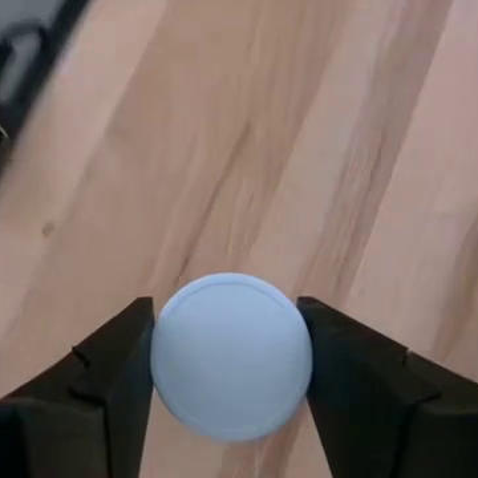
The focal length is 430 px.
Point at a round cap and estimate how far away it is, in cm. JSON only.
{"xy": [230, 353], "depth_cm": 9.7}
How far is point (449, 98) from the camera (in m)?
0.203
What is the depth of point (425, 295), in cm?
18.4
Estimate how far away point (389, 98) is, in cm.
20.8
